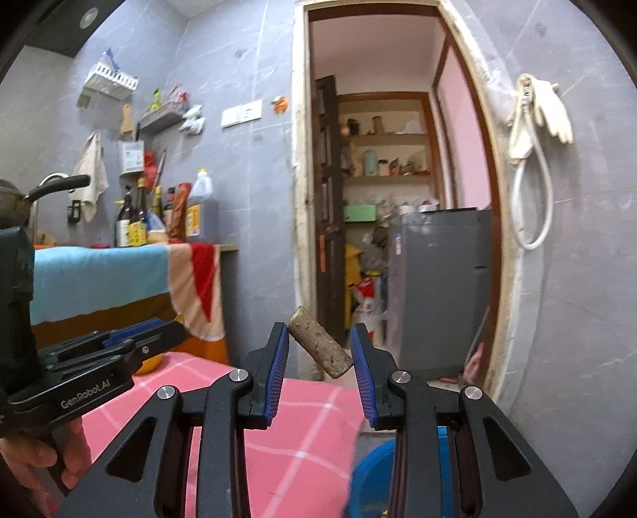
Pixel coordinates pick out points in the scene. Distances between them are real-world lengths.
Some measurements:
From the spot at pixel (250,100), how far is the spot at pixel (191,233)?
55.5 cm
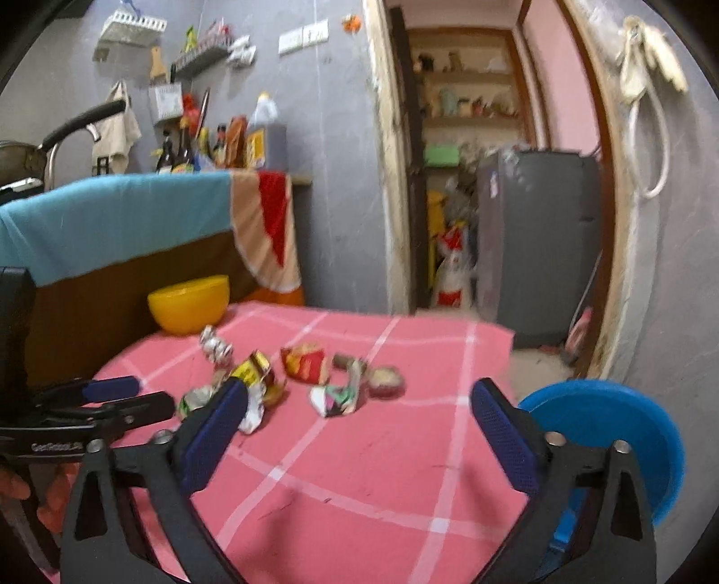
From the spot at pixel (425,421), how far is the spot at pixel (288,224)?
56.0 cm
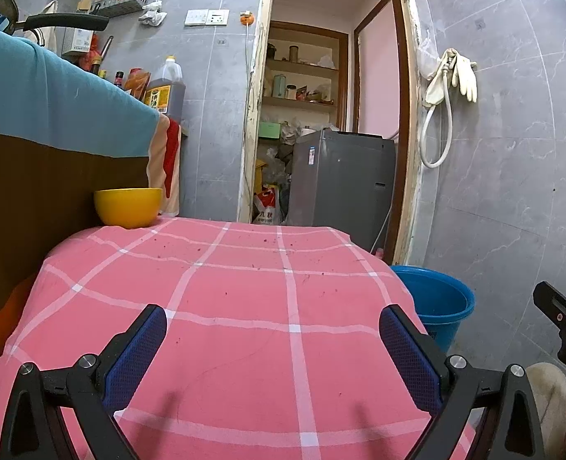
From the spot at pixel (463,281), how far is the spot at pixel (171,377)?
102.9 cm
